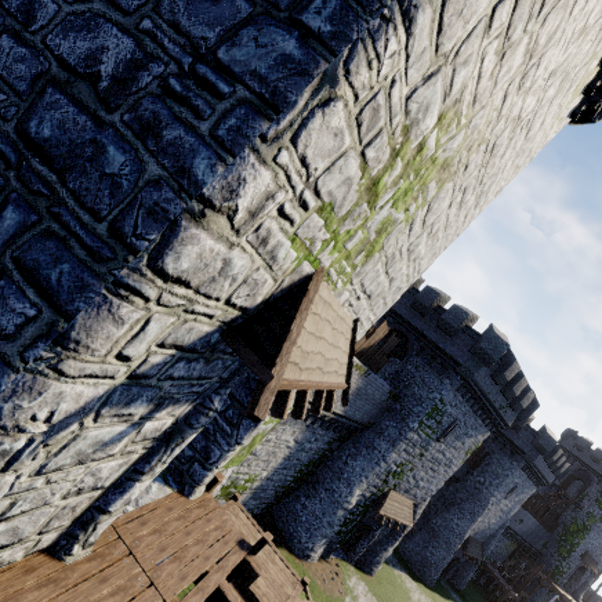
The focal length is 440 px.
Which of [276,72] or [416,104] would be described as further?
[416,104]

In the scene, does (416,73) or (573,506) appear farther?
(573,506)

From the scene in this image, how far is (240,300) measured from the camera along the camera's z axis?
4.78 m

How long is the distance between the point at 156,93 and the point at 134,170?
0.64 m

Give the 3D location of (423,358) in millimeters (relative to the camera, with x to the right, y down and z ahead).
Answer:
(7822, 3573, 27528)

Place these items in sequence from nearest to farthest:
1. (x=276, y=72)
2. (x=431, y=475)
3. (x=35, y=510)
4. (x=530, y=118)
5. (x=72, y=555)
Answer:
(x=276, y=72), (x=35, y=510), (x=72, y=555), (x=530, y=118), (x=431, y=475)

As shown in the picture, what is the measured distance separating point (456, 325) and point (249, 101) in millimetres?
25272

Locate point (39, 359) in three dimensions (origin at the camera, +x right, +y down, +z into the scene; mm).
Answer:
(-1855, 412, 3328)

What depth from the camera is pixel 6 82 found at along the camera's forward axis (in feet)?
12.3

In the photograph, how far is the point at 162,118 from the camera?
3314mm

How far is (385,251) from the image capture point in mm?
7653

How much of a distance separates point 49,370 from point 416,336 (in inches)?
1044

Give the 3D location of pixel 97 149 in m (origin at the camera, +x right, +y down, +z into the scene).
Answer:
(-1.51, -1.14, 3.39)

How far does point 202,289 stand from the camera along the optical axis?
13.2ft

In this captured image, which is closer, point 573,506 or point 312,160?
point 312,160

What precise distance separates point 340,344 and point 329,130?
5521 millimetres

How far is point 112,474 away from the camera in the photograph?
578cm

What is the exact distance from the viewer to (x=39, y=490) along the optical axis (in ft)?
15.2

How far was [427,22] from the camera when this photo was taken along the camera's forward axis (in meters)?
3.48

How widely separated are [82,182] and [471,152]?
6.02 meters

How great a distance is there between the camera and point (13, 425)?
3514mm

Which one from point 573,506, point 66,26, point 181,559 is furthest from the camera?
point 573,506

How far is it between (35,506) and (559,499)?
2672 inches
